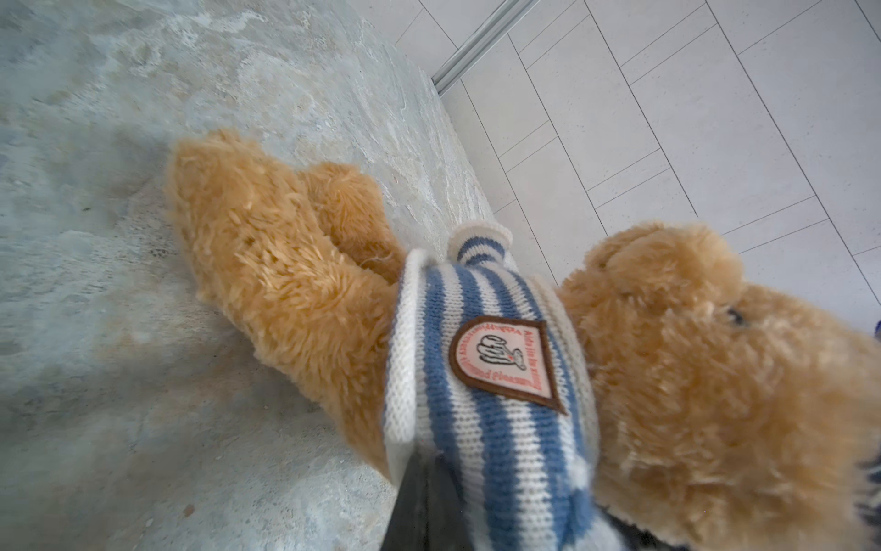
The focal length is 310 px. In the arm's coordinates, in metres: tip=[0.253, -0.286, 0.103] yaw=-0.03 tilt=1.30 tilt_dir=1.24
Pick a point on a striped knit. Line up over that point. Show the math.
Striped knit: pixel (518, 450)
Spot straight below the gripper: (422, 471)
Offset right in the picture ≈ 0.000 m
Offset up in the picture ≈ 0.000 m
Picture right, in the arm's axes = (cos(yaw), sin(yaw)) = (cos(-0.03), sin(-0.03)) = (1.000, -0.030)
Picture up, in the arm's axes = (-sin(yaw), cos(yaw)) = (0.030, 1.000)
Move = offset right * picture right + offset up * picture up = 0.000 * (1.000, -0.030) + 0.000 * (0.030, 1.000) = (0.000, 0.000) m
Target = tip + move = (0.253, -0.286) + (0.000, 0.000) = (0.253, -0.286) m
Length of the move = sqrt(0.000^2 + 0.000^2) = 0.000 m
Lined up already (within 0.02 m)? 0.000 < 0.02, so yes
